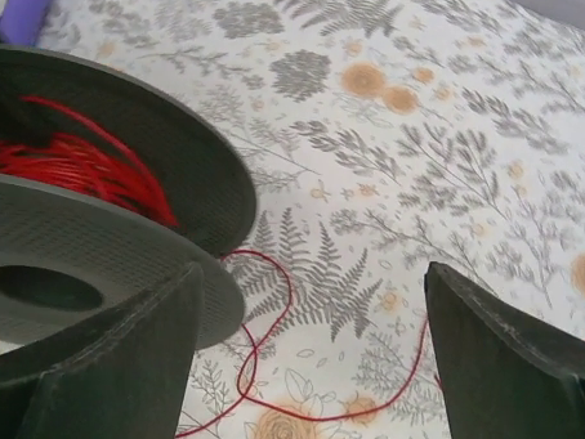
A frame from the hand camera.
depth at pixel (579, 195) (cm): 41
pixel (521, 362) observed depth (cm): 8
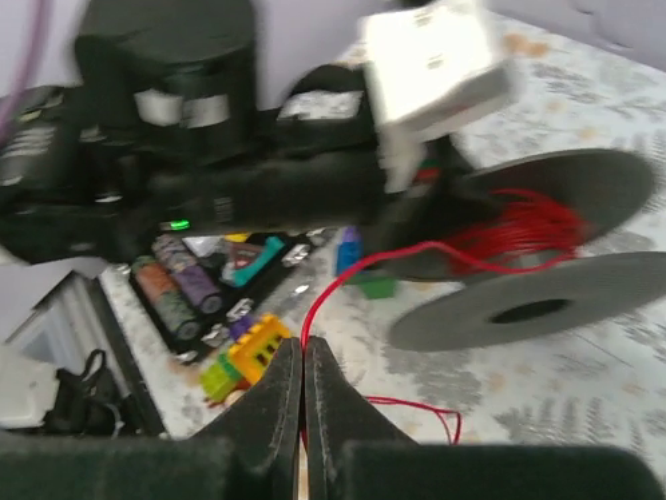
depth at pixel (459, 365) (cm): 52
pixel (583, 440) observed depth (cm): 44
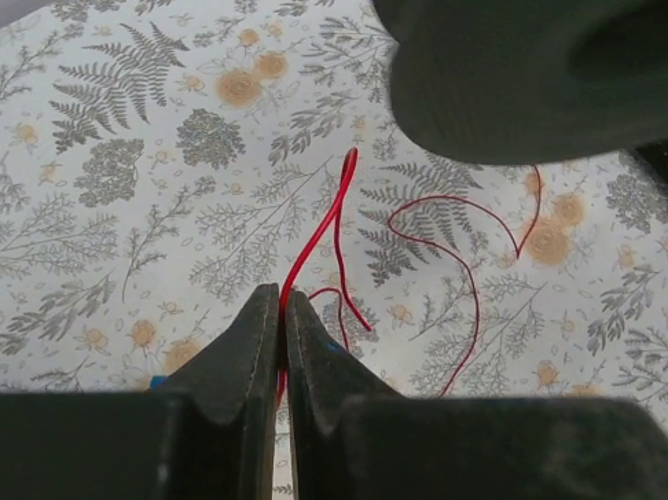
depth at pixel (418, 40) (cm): 20
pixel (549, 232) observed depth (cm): 51
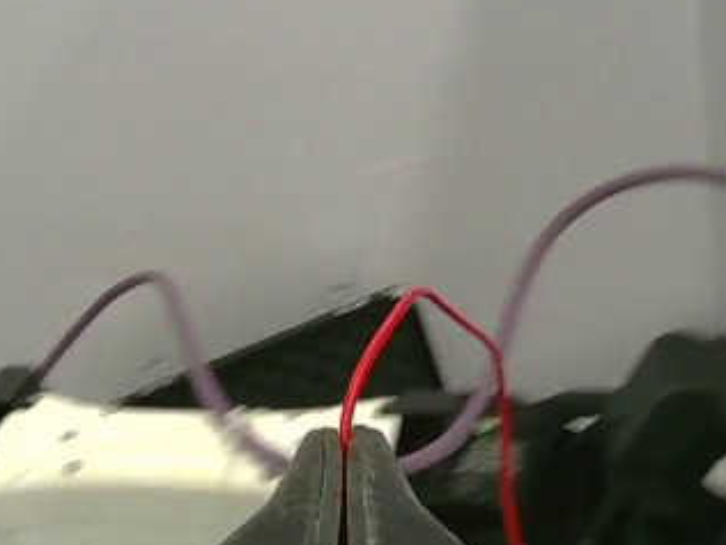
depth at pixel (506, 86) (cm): 84
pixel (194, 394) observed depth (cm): 77
